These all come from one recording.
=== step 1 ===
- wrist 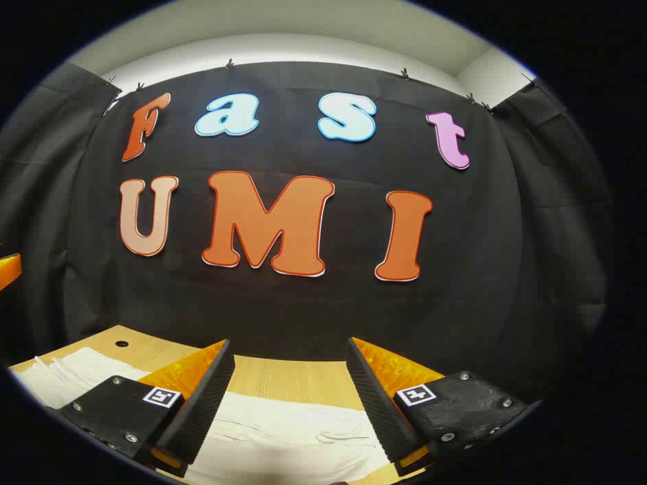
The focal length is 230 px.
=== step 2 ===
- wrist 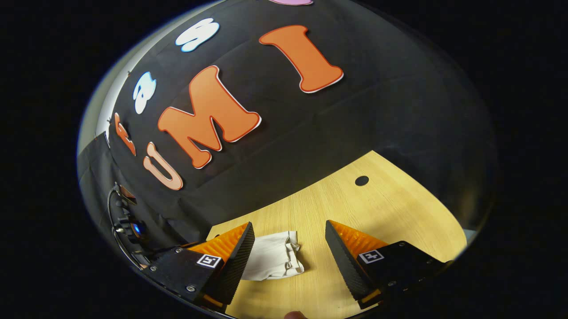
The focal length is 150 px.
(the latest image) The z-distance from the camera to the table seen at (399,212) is 28.3 centimeters.
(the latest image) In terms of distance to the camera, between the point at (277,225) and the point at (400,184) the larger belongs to the point at (277,225).
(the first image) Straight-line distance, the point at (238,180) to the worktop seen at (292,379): 70.3 centimeters.
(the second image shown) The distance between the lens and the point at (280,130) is 46.5 centimeters.
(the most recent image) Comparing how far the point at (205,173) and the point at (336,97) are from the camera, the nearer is the point at (336,97).
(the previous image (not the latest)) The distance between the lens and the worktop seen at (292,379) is 55.0 centimeters.
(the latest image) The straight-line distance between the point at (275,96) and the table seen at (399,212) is 54.6 centimeters.
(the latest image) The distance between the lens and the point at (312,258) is 32.5 centimeters.
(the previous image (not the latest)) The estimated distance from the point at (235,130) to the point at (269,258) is 46.7 centimeters.
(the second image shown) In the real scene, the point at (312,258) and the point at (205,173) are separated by 55.5 centimeters, point to point.
